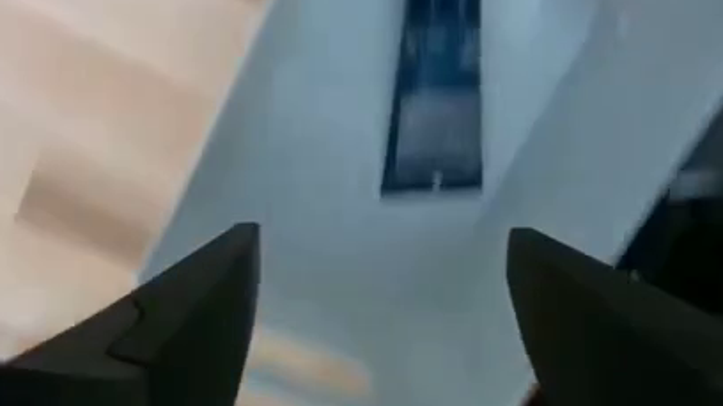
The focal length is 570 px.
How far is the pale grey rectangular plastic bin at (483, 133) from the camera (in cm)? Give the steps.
Real size: about 16.3 cm
Endpoints: (261, 29), (649, 211)
Apparent size = sqrt((649 - 261)^2 + (211 - 29)^2) = 429 px
Distance = focal length * real size / apparent size = 570 * 16.3 / 429 = 21.7 cm
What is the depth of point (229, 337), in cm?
8.6
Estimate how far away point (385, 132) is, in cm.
25.1
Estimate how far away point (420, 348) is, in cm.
23.3
